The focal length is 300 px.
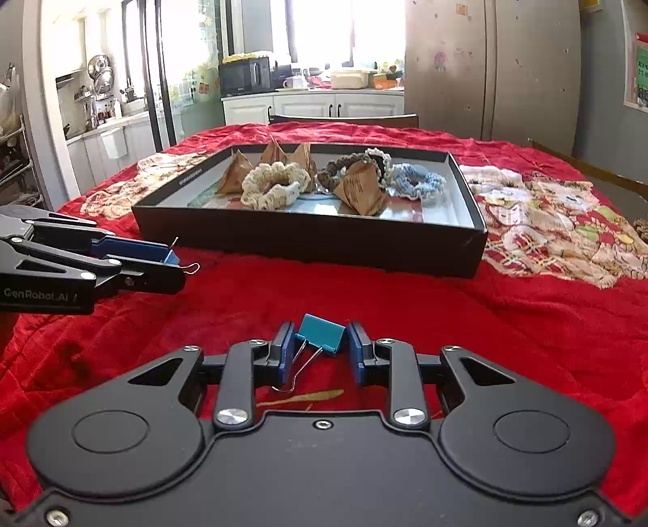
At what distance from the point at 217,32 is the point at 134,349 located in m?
2.61

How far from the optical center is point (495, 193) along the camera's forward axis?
33.7cm

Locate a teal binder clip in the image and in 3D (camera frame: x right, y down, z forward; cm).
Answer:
(320, 333), at (-0.1, 3.8, 14.5)

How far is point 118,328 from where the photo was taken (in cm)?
17.4

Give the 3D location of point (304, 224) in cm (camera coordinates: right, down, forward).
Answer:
(-1.3, -2.2, 21.9)

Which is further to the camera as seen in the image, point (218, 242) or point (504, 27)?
point (504, 27)

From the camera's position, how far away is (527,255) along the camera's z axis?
22.5 centimetres

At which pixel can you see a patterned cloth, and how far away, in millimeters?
(547, 227), 265 millimeters

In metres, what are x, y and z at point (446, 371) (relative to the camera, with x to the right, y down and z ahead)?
(0.036, 0.034, 0.078)

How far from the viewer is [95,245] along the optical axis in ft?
0.52

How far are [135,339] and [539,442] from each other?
21.1 cm

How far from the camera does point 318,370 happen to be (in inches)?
5.78

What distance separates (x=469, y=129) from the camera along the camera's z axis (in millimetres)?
1228

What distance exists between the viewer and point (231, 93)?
1977 mm

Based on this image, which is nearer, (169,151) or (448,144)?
(448,144)

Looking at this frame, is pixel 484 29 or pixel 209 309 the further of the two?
pixel 484 29

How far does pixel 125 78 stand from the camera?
2.67 meters

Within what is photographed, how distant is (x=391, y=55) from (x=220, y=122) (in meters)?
1.40

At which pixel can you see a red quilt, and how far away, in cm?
(446, 324), 17.3 cm

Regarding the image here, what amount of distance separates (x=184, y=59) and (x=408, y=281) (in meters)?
2.31
